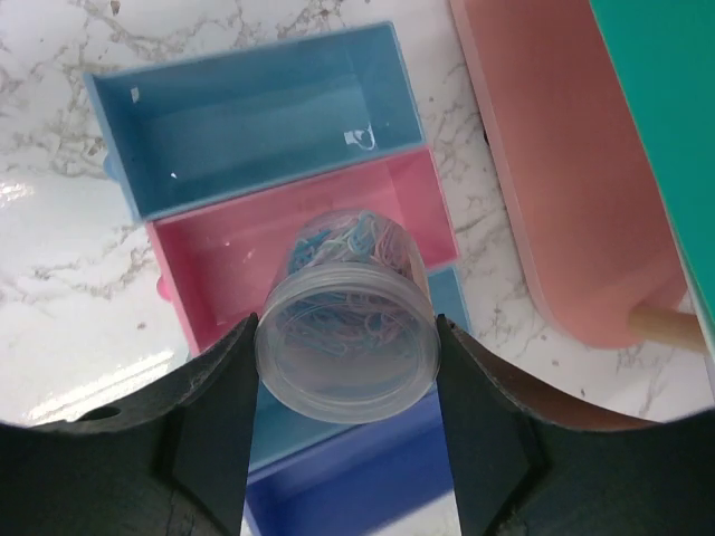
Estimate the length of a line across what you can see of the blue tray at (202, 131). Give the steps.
True size: about 16.5 cm
Edge pixels: (109, 149), (406, 78)
Size in pixels = sqrt((406 - 109)^2 + (149 - 78)^2) = 305 px
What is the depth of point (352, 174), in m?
0.318
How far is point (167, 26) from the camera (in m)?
0.281
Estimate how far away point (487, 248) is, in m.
0.363
